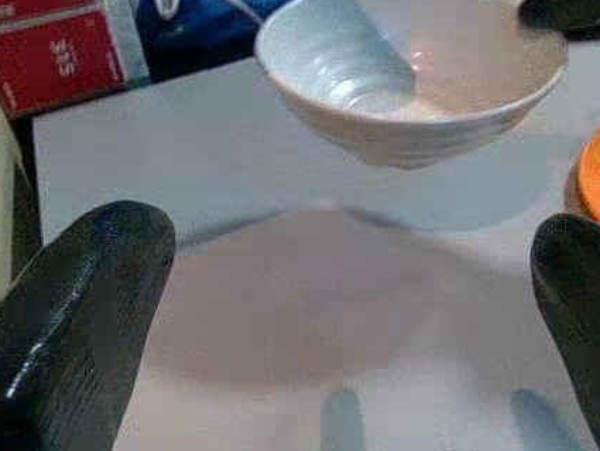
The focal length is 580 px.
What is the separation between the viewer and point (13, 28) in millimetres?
677

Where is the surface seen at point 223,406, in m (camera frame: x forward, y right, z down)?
(0.267, -0.034, 0.082)

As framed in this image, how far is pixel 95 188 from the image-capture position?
0.485 m

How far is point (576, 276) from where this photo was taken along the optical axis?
8.7 centimetres

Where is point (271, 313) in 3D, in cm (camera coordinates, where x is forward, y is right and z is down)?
(31.4, -1.5, 4.7)

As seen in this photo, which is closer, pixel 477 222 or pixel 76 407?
pixel 76 407

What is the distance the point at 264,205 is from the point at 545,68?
202 mm

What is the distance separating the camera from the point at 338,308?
0.309 m

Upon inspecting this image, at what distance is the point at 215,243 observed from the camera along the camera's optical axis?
1.243ft

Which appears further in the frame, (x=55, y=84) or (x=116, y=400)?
(x=55, y=84)

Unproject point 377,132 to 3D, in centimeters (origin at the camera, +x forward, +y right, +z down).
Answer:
(26.8, 3.7, -4.4)

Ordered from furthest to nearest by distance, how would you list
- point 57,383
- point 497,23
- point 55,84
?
point 55,84 > point 497,23 > point 57,383

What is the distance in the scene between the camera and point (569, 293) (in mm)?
89

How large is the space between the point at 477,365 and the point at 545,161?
0.642 ft

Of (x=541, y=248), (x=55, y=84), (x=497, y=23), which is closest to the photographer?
(x=541, y=248)

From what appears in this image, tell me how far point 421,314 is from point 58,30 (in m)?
0.613

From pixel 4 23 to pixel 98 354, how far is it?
729 mm

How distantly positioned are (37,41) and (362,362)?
0.619m

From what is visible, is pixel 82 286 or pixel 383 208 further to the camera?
pixel 383 208

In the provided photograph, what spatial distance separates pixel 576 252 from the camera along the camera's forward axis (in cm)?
8.7

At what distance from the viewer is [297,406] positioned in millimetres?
261

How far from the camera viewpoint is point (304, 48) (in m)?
0.351

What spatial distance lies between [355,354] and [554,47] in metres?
0.192
